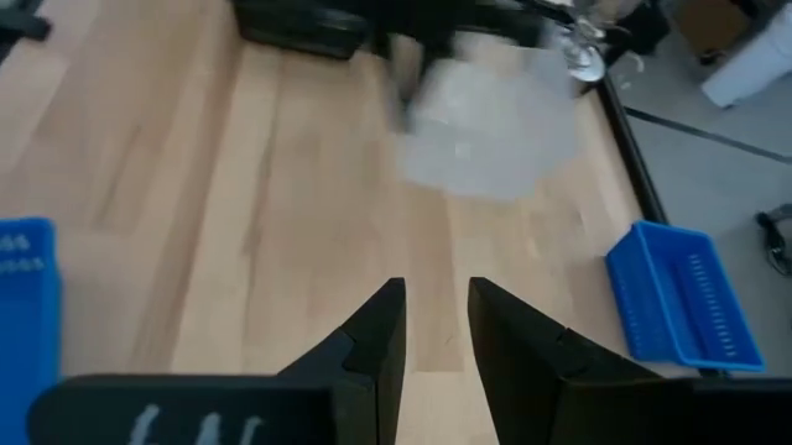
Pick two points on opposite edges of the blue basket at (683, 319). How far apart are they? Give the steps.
True span ≈ 12.6 cm
Opposite edges: (624, 327), (728, 284)
Span in pixels = √((728 − 624)² + (327 − 284)²) = 113 px
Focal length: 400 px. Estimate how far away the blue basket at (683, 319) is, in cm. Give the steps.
Distance = focal length × true span ÷ span in pixels = 400 × 12.6 ÷ 113 = 44.6 cm
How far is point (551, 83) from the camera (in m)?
0.608
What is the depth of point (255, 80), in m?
0.431
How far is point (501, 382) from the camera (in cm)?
8.1
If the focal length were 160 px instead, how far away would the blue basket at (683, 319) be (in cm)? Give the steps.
Distance = focal length × true span ÷ span in pixels = 160 × 12.6 ÷ 113 = 17.8 cm
